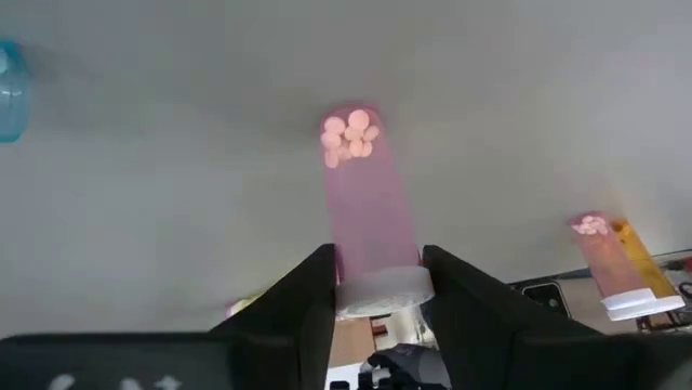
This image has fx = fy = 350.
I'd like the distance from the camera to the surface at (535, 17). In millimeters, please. around 100 mm
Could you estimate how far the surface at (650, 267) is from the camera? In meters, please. around 0.239 m
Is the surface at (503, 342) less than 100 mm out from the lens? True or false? true
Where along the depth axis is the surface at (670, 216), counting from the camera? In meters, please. around 0.289 m
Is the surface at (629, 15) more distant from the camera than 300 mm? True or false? false
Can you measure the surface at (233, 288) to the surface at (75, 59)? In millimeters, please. around 194 mm
